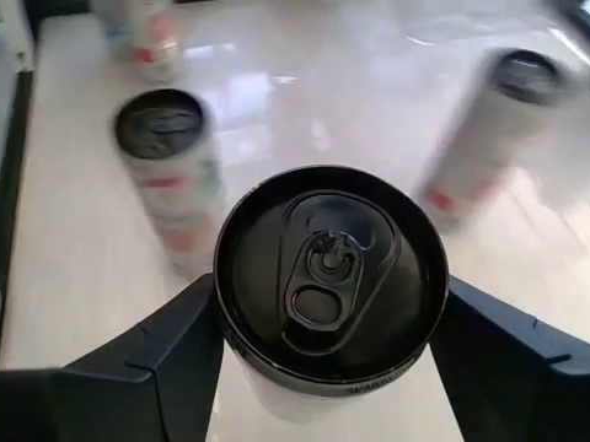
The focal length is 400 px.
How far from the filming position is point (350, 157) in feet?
1.390

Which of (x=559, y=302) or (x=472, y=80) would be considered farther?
(x=472, y=80)

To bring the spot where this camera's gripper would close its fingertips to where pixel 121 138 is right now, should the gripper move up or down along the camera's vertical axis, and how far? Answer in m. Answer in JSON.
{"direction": "up", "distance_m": 0.065}

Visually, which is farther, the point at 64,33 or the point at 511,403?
the point at 64,33

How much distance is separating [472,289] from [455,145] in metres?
0.236

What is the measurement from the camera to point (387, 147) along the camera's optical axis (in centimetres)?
43.4

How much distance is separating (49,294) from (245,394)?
0.186 m

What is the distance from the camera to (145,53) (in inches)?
16.98

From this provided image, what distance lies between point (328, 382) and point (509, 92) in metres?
0.243

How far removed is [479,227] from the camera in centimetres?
38.5

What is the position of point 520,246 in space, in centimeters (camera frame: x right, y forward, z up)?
(21.3, 37.6, -2.4)

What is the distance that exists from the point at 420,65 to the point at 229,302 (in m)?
0.507

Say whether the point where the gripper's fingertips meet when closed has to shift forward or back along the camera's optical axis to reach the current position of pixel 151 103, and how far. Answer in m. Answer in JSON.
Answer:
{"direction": "forward", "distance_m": 0.123}

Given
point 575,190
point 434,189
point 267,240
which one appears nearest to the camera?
point 267,240

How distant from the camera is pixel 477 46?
0.542 metres

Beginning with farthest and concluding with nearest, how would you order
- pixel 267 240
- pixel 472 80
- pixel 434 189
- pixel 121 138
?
1. pixel 472 80
2. pixel 434 189
3. pixel 121 138
4. pixel 267 240

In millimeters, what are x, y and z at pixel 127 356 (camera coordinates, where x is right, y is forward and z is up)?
(-26, 61, -21)

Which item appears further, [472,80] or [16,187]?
[472,80]

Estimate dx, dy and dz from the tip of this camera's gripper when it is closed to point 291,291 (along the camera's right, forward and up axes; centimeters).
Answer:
(-1.0, -1.9, 0.3)

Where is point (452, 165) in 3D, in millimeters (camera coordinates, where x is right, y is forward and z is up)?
(125, 315, 44)

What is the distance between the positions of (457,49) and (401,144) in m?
0.203

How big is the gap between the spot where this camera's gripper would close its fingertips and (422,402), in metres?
0.240

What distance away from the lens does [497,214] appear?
39.5cm

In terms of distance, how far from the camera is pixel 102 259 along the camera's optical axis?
348mm

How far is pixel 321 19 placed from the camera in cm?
55.8

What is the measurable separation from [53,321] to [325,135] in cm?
31.3

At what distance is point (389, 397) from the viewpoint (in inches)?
11.81
